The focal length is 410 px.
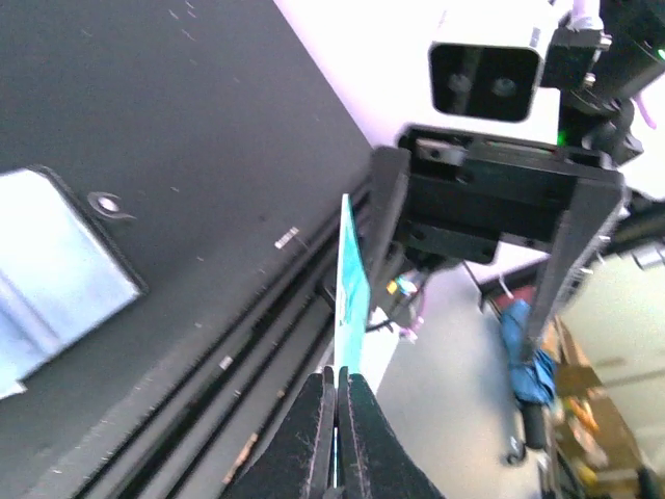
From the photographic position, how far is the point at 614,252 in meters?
0.568

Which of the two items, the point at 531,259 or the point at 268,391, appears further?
the point at 531,259

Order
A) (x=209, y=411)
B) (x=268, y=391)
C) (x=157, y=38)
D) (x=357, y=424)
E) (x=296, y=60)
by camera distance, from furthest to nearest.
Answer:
(x=296, y=60) > (x=157, y=38) > (x=268, y=391) > (x=209, y=411) > (x=357, y=424)

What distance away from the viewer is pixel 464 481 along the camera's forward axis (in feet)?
1.530

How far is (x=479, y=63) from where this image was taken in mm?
157

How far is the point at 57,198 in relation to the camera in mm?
240

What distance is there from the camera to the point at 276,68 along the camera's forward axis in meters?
0.529

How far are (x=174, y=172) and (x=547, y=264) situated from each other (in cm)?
28.0

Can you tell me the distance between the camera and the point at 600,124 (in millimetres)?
255

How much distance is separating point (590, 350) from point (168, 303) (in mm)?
3379

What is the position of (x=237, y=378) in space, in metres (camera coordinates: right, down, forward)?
(-0.069, 0.090, 0.292)

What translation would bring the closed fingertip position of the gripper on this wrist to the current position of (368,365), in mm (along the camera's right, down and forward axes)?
(34, 79, 312)

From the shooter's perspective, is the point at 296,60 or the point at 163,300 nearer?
the point at 163,300

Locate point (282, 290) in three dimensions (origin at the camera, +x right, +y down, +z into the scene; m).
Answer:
(-0.047, 0.034, 0.373)

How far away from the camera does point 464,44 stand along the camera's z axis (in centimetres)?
15.0

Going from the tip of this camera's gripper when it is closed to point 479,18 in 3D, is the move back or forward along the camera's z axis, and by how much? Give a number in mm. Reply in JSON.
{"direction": "forward", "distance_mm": 55}

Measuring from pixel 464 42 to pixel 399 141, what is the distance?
0.070 m

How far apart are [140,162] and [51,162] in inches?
2.46

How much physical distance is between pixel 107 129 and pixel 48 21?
9.0cm

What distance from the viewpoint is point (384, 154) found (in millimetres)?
199

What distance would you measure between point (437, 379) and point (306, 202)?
0.277 metres

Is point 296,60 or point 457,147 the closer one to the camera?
point 457,147

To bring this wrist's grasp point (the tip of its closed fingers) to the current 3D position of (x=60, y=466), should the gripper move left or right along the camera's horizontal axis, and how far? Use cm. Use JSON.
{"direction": "left", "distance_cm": 13.4}

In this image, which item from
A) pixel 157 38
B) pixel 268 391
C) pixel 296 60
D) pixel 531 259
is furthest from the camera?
pixel 531 259

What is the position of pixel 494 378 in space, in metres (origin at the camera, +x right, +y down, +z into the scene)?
(0.261, 0.204, 0.660)

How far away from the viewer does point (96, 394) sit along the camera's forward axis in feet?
0.726

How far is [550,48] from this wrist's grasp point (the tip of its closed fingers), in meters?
0.146
